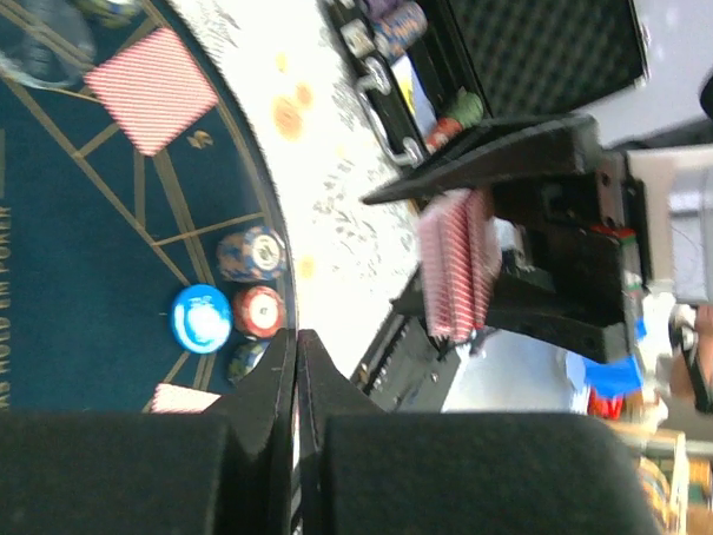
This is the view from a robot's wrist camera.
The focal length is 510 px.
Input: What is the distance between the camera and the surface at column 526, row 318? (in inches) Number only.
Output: 10.6
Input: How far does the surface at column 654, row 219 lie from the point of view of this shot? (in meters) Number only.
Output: 0.225
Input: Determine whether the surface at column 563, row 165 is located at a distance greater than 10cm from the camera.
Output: Yes
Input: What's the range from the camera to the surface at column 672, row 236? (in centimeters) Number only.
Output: 18.2
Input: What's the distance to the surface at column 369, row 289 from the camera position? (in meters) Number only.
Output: 0.545
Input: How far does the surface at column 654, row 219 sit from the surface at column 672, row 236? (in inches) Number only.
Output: 1.9
